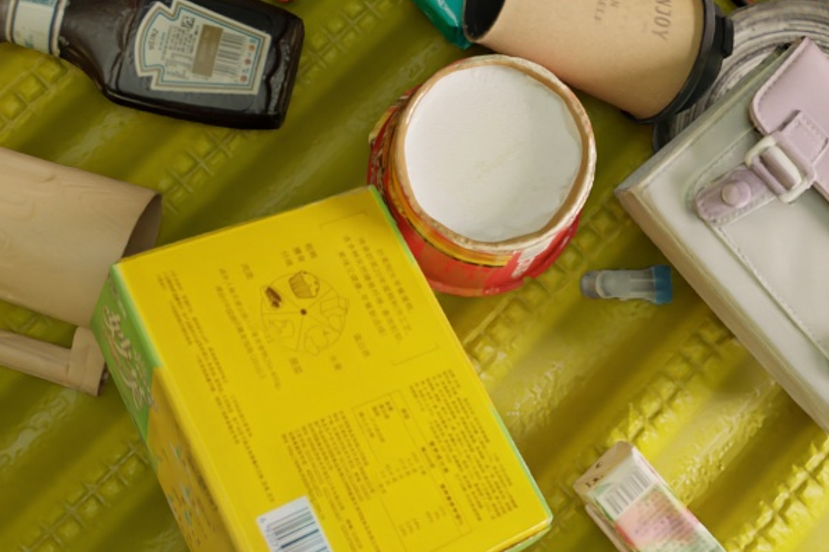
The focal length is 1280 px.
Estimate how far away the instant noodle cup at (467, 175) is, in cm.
72.5
